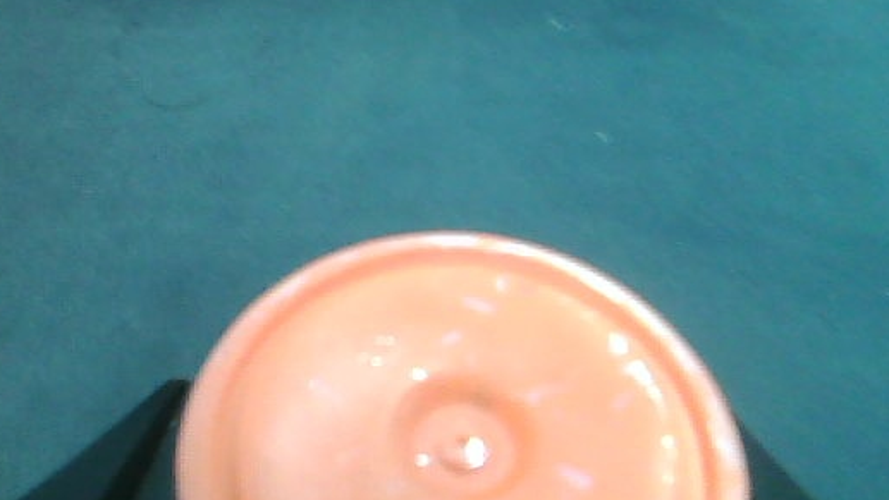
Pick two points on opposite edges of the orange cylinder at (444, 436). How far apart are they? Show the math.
True size ≈ 5.6 cm
Edge pixels: (181, 436), (736, 436)
Apparent size = 736 - 181 = 555 px
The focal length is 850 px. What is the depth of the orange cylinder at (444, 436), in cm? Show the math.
Depth = focal length · true size / apparent size = 850 · 5.6 / 555 = 8.6 cm
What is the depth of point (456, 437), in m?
0.086
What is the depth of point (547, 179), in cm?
47.9
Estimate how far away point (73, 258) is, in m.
0.448
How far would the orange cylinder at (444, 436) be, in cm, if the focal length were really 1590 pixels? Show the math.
Depth = focal length · true size / apparent size = 1590 · 5.6 / 555 = 16.0 cm
